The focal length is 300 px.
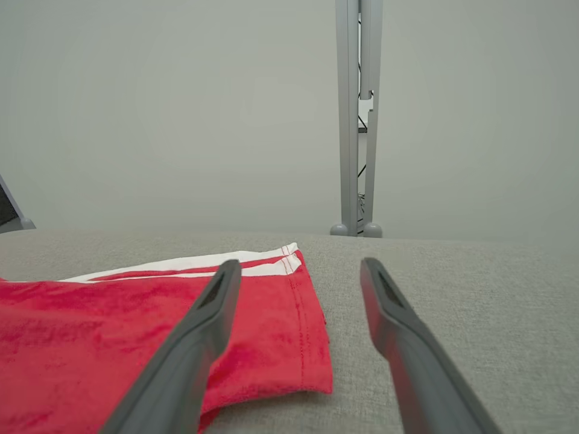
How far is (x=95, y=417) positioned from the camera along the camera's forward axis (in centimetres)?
15.3

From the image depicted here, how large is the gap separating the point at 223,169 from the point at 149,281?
0.454 meters

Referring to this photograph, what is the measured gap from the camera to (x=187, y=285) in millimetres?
250

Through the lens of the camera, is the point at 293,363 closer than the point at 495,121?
Yes

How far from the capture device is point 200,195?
28.39 inches

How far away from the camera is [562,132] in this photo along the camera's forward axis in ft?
1.584

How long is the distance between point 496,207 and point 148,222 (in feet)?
2.664

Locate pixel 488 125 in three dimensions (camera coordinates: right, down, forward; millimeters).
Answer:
(342, -158, 511)

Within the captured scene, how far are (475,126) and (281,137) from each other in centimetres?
35.1

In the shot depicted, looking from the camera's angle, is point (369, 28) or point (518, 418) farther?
point (369, 28)

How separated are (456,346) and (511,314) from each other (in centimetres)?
6.2

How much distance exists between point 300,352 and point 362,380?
0.041m

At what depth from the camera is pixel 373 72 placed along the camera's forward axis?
1.735ft

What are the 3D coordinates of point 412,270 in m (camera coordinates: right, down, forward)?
(0.118, 0.051, 0.279)

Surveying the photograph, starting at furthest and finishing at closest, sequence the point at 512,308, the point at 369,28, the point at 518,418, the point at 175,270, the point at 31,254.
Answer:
the point at 369,28 → the point at 31,254 → the point at 175,270 → the point at 512,308 → the point at 518,418

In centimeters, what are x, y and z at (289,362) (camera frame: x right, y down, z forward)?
(-0.1, 8.8, 17.3)

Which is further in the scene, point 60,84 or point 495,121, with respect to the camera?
point 60,84

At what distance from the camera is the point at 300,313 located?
21.1 centimetres

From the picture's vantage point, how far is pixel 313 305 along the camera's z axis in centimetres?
21.7

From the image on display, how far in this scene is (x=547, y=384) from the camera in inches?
6.25

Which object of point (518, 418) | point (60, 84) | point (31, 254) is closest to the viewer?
point (518, 418)

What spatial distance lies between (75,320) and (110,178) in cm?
65.2

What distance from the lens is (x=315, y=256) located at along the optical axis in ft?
1.052
